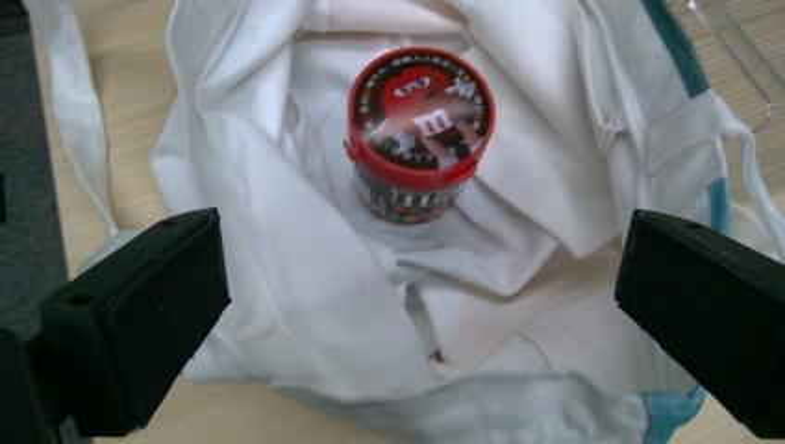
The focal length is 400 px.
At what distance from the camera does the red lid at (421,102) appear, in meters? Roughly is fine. 0.17 m
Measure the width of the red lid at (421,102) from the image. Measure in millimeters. 62 mm
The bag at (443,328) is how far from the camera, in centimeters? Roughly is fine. 21 cm
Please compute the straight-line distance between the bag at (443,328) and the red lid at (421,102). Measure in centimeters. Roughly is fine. 11 cm
